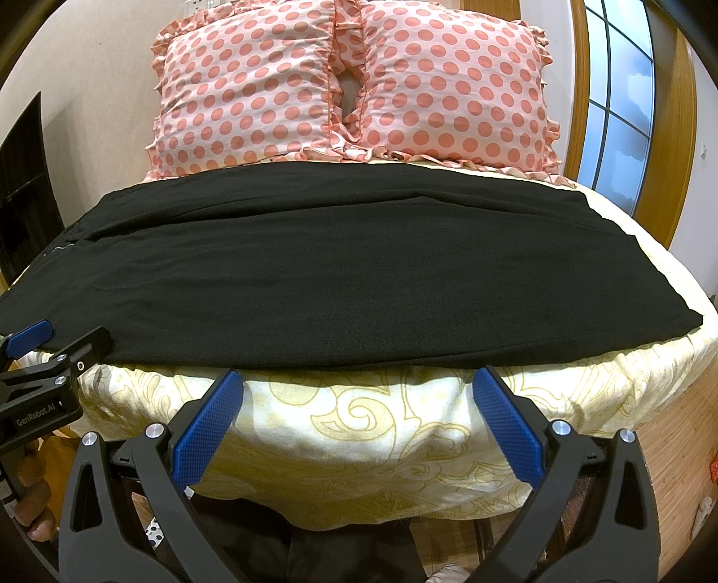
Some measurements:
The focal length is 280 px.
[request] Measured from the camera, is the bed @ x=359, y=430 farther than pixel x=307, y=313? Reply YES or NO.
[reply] NO
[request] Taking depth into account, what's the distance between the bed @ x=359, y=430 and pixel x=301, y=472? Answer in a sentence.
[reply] It comes to 1.5 inches.
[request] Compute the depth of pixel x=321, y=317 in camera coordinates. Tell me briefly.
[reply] Around 5.2 inches.
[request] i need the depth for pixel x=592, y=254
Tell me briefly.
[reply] Roughly 7.3 inches from the viewpoint.
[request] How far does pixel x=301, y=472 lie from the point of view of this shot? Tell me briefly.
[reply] Roughly 4.0 inches.
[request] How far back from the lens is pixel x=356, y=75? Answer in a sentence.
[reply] The depth is 17.9 inches.
